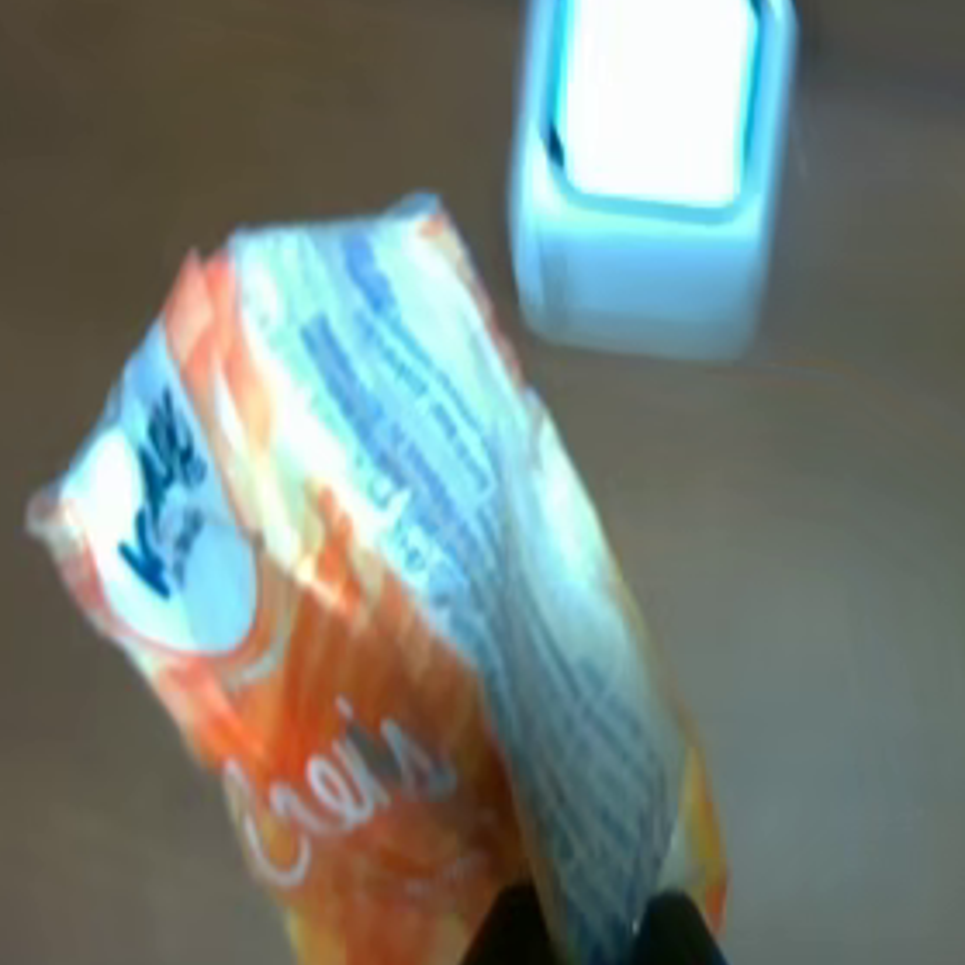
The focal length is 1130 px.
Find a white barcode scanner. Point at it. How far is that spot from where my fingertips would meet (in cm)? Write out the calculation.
Where the fingertips would meet: at (609, 946), depth ≈ 9.5 cm
White barcode scanner: at (665, 32), depth ≈ 38.1 cm
Ahead = object depth - fingertip depth = 38.1 - 9.5 = 28.6 cm
Right of the fingertips ≈ 1.8 cm
Down from the fingertips ≈ -20.6 cm
Total distance = √(ahead² + right² + down²) = √(28.6² + 1.8² + (-20.6)²) = 35.3 cm
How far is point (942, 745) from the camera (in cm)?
39.2
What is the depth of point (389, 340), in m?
0.10
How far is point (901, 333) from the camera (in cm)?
43.7
